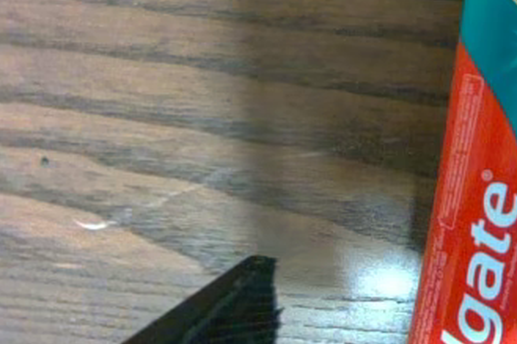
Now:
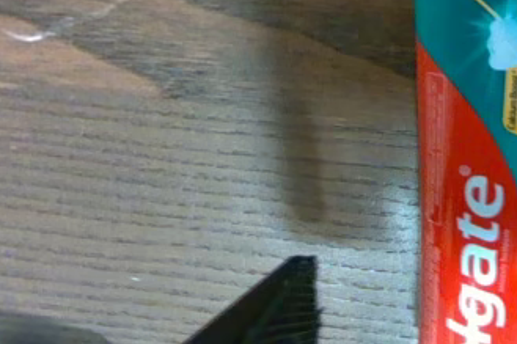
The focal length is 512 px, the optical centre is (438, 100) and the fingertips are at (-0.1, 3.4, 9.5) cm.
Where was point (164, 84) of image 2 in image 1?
[205, 263]
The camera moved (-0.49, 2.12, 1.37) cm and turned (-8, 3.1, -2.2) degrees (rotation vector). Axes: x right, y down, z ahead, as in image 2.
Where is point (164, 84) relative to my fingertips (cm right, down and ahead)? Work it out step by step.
In image 1: (205, 263)
Lens distortion: small
Without the rotation = (205, 263) rotated by (8, -3.1, 2.2) degrees = (174, 181)
Shift in y = 181 − 84 = 97 px
Pixels from centre = 181 − 100 = 81 px
Depth = (focal length × move down − pixels from centre × move ahead) / shift = (512 × 2.12 − 81 × 1.37) / 97 = (1085.44 − 110.97) / 97 = 974.47 / 97 = 10.0 cm
Right of the camera = (x − centre x) × depth / focal length = (164 − 438) × 10.0 / 512 = -5.4 cm
Down from the camera = (y − centre y) × depth / focal length = (84 − 100) × 10.0 / 512 = -0.3 cm
From the fingertips = (right, down, depth) − fingertips = (-5.4, -0.3, 10.0) − (-0.1, 3.4, 9.5) = (-5.3, -3.7, 0.5) cm
Would the fingertips close on that exact spot? no
